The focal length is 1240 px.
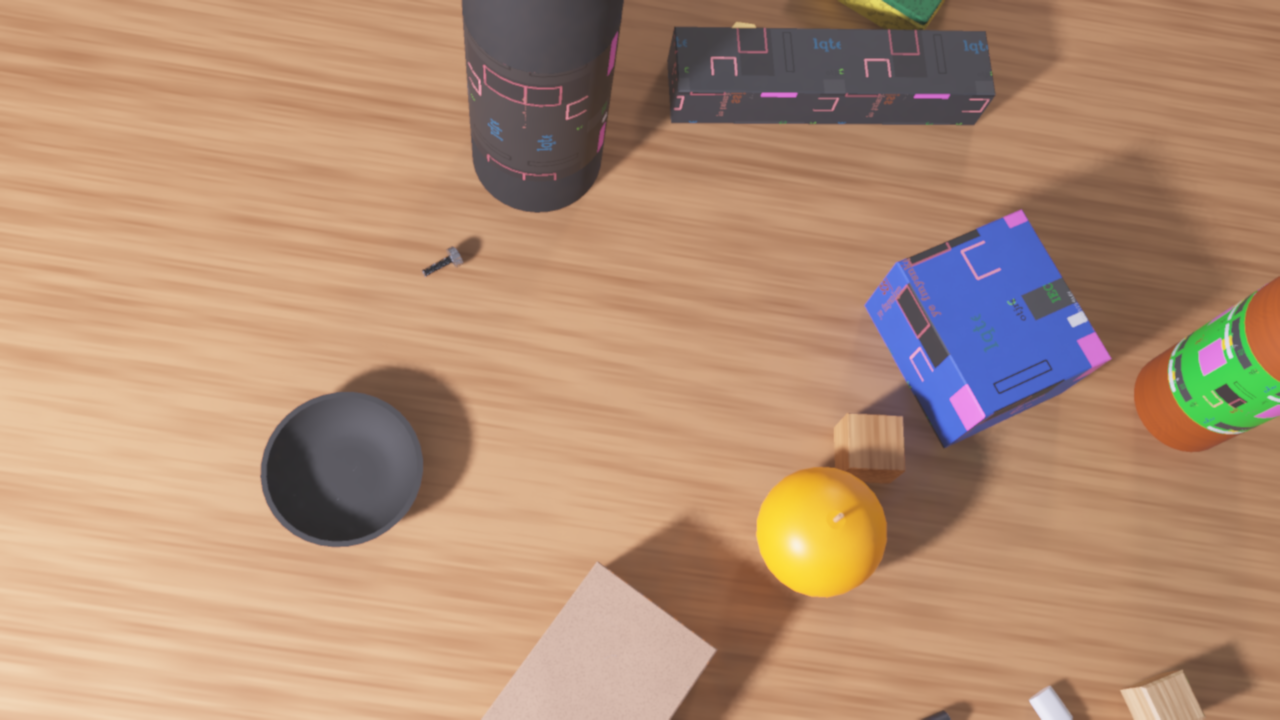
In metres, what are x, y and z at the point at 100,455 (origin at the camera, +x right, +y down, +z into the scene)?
(-0.282, 0.050, 0.646)

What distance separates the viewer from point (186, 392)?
66.1cm

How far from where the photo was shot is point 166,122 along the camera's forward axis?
27.94 inches

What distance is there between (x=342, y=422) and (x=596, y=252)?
0.564 feet

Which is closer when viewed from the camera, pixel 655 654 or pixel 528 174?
pixel 655 654

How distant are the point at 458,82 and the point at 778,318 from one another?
0.236 m

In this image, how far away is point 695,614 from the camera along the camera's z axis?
64.9 centimetres

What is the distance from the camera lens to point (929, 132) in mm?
756

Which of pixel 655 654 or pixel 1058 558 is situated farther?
pixel 1058 558

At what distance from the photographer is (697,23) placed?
765 millimetres

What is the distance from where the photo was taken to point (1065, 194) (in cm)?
75.1

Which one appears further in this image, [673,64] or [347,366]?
[673,64]

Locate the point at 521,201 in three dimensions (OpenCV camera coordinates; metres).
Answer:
(-0.067, -0.090, 0.702)

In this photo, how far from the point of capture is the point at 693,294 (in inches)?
27.83

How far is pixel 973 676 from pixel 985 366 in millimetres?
164

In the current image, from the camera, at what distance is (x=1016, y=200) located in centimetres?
74.7

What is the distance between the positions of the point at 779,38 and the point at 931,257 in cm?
16.6

